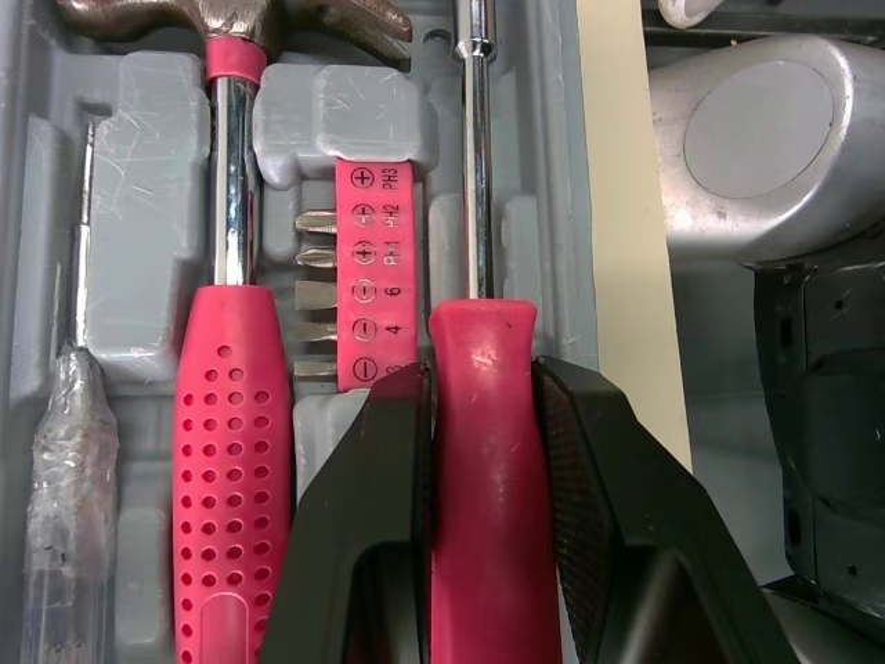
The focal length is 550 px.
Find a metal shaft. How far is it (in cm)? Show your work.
Position in the image: (235, 183)
Endpoints: (235, 78), (235, 284)
Size in the image = 284 − 78 = 206 px
Actual size ≈ 4.4 cm
Distance = focal length × actual size ÷ size in the image = 550 × 4.4 ÷ 206 = 11.7 cm
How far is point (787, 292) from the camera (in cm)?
23.6
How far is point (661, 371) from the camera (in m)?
0.13
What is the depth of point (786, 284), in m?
0.24
